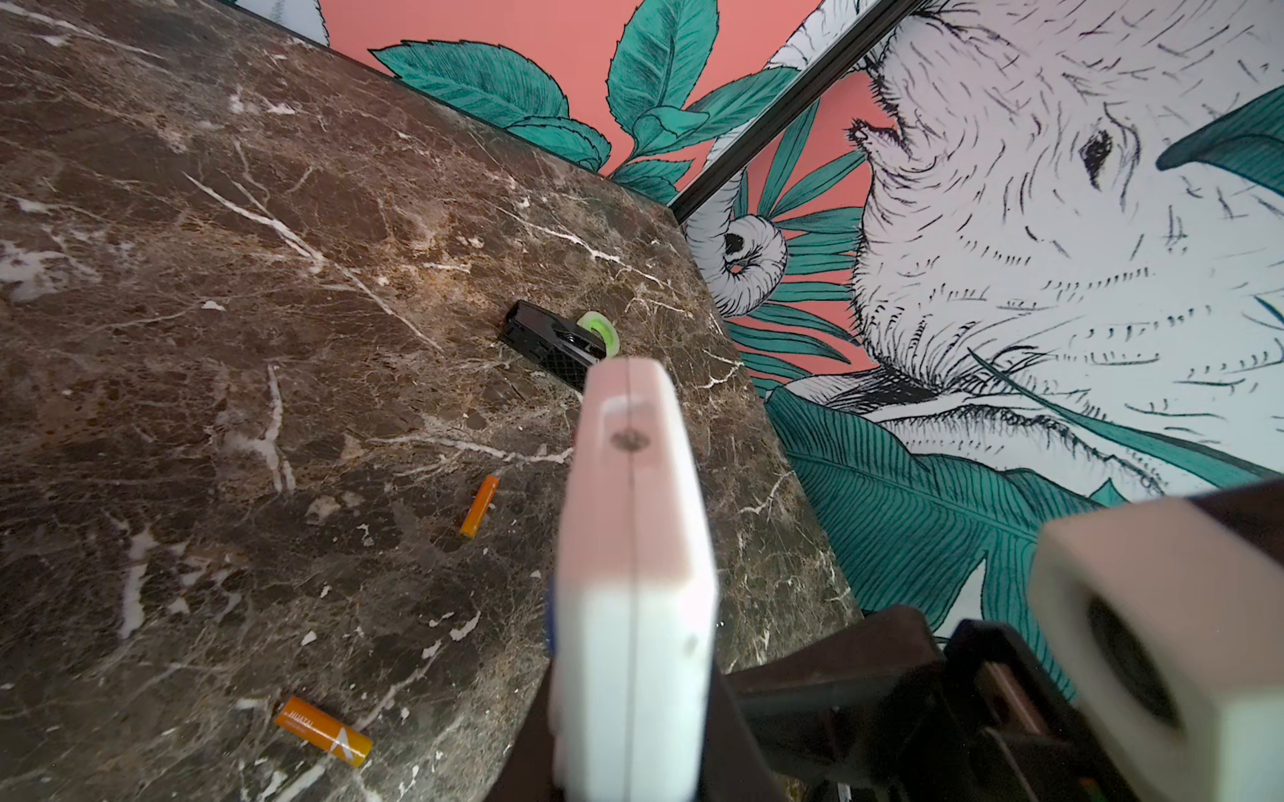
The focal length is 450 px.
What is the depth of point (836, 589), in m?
0.62
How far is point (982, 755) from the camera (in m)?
0.11
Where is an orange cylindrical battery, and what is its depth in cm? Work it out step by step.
Location: (301, 716)
Edge pixels: (282, 708), (366, 756)
Apparent size = √((366 − 282)² + (756 − 708)²) = 97 px
Actual size ≈ 4.2 cm
Distance = focal length × actual size / apparent size = 450 × 4.2 / 97 = 19.5 cm
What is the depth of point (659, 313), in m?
0.61
